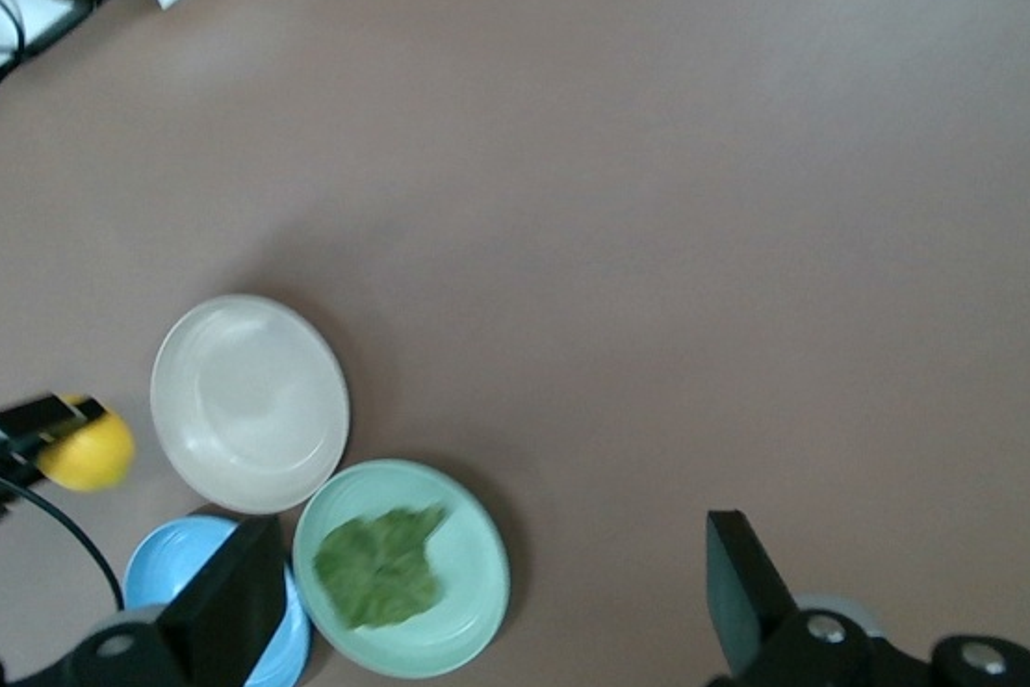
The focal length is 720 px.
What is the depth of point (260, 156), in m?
0.639
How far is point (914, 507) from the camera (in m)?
0.549
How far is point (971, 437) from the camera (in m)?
0.535
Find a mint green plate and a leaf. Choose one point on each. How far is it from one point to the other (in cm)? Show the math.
Mint green plate: at (444, 637), depth: about 62.3 cm
Leaf: at (379, 582), depth: about 62.9 cm
Offset across the image: about 7.4 cm
Depth offset = 62.9 - 62.3 = 0.6 cm
Straight-line distance = sqrt(offset across the image^2 + depth offset^2) = sqrt(7.4^2 + 0.6^2) = 7.4 cm
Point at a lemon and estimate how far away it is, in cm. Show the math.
Location: (93, 457)
Edges: (74, 433), (108, 487)
Size in pixels = sqrt((108 - 74)^2 + (487 - 433)^2) = 64 px
Real size: about 5.2 cm
Distance from the camera = focal length * real size / size in pixels = 720 * 5.2 / 64 = 58.5 cm
